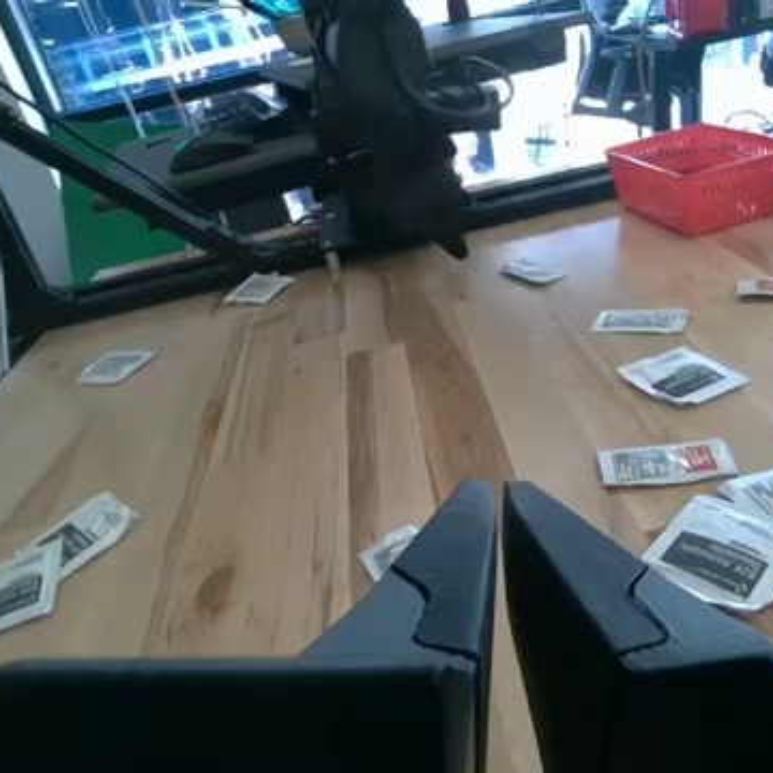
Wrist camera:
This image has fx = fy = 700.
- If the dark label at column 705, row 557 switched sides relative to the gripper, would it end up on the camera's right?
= no
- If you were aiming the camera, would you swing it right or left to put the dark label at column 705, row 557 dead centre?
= right
